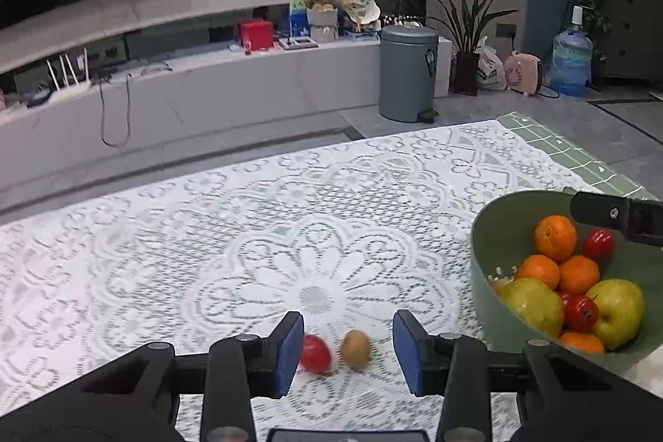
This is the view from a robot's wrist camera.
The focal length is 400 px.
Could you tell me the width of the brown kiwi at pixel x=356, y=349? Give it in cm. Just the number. 2.6
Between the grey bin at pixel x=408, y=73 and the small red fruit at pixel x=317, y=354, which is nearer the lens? small red fruit
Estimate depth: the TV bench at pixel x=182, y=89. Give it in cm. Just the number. 149.6
